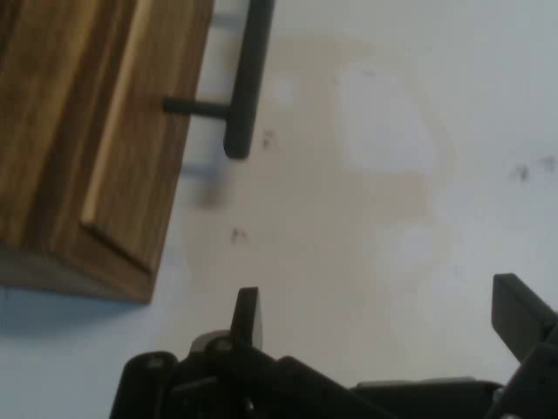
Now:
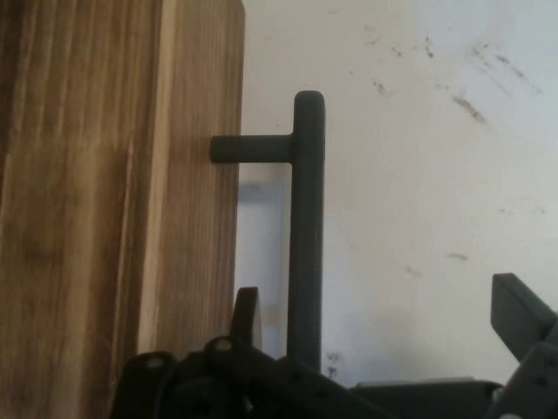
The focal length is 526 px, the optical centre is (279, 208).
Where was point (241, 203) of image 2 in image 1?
[214, 27]
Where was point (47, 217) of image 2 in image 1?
out of view
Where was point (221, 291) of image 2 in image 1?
[193, 59]
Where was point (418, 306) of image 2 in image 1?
[338, 105]
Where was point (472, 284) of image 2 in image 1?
[378, 93]
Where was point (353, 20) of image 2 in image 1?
out of view
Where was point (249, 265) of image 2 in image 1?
[215, 69]
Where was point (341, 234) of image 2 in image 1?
[288, 54]
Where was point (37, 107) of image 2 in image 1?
out of view
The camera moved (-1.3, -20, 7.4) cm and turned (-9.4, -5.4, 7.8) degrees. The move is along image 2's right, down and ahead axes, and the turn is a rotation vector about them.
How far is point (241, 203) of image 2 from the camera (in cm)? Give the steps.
Same point in image 1: (214, 27)
Lens distortion: small
Corrected for the turn = (214, 27) rotated by (9.4, 5.4, -7.8) degrees = (229, -66)
Disparity in y = -66 - 203 = -269 px
Pixels from centre = -66 - 208 = -274 px
Depth = (focal length * move down - pixels from centre * move ahead) / disparity = (526 * (-20) - (-274) * 7.4) / (-269) = (-10520 - (-2027.6)) / (-269) = -8492.4 / (-269) = 31.6 cm
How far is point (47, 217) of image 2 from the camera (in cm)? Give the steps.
Same point in image 1: out of view, so can't triangulate
Depth by eye ~ 18.8 cm
